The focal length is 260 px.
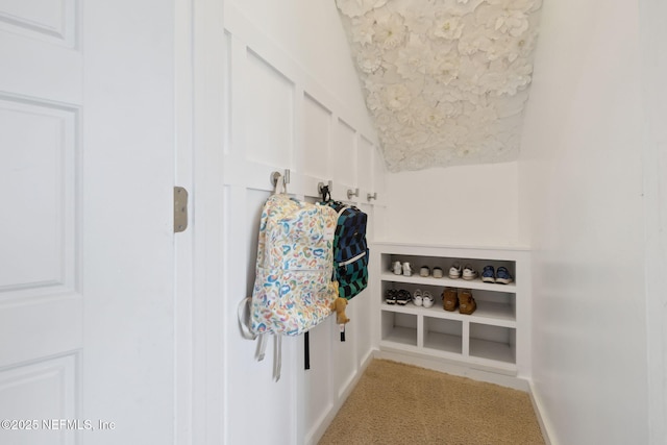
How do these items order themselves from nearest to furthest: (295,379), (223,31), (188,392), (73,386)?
(73,386)
(188,392)
(223,31)
(295,379)

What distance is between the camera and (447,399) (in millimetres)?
1464

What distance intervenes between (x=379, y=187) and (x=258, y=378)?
5.00ft

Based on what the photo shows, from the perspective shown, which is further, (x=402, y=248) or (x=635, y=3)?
(x=402, y=248)

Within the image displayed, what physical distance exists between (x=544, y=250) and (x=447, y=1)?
50.2 inches

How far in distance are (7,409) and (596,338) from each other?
1228mm

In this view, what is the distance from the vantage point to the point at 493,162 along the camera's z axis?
1.84 m

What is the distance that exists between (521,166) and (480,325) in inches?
46.4

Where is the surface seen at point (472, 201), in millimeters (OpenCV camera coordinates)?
(1014, -152, 1906)

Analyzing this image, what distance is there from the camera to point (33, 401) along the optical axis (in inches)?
14.5

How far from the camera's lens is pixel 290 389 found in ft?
3.22

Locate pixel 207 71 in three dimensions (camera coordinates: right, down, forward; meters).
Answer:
(-0.27, -0.32, 0.56)

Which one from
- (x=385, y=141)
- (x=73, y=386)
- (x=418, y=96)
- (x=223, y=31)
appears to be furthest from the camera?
(x=385, y=141)

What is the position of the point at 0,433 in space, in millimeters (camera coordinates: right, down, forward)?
(-432, 273, 339)

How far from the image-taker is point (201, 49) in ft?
1.77

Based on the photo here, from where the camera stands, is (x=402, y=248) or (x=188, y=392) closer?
(x=188, y=392)

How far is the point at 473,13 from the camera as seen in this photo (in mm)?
1248

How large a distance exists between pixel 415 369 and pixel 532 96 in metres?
1.79

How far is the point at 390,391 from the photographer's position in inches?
60.1

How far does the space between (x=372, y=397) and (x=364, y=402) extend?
68mm

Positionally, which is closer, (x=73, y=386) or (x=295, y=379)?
(x=73, y=386)

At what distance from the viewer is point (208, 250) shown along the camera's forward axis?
562 mm

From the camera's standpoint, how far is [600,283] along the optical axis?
71cm
